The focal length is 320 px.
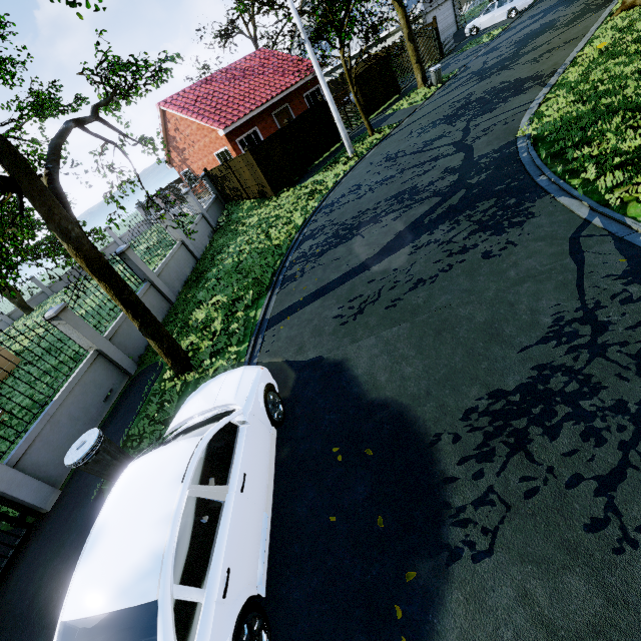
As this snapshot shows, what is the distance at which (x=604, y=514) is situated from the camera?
273 cm

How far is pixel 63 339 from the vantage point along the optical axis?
593 inches

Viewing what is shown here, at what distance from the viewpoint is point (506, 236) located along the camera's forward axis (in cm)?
599

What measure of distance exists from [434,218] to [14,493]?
33.6ft

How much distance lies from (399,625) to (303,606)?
0.99 meters

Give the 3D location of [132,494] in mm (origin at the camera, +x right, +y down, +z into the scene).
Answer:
(-2039, 1887, 3480)

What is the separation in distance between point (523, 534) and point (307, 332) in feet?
15.5

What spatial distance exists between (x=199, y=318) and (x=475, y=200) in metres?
7.96

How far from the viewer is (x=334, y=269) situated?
824 cm

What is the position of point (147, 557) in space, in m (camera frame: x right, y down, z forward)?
(-1.54, 2.11, 2.86)

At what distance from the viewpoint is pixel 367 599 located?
306cm

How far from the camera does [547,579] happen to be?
261cm

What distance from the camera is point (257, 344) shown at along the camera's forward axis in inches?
292

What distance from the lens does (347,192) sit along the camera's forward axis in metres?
12.3

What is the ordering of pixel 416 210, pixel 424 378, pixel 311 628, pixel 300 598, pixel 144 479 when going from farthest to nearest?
1. pixel 416 210
2. pixel 424 378
3. pixel 144 479
4. pixel 300 598
5. pixel 311 628

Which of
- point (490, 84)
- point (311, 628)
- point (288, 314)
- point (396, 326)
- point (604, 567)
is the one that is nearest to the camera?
point (604, 567)

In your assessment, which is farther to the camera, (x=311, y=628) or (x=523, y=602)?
(x=311, y=628)

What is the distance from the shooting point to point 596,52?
1036cm

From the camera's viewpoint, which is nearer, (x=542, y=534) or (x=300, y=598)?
(x=542, y=534)

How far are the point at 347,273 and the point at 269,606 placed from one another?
6.15 metres

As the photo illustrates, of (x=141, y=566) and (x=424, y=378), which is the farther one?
(x=424, y=378)

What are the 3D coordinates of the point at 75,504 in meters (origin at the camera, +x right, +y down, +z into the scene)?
(-4.60, 3.45, 6.02)

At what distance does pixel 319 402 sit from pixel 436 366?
74.2 inches
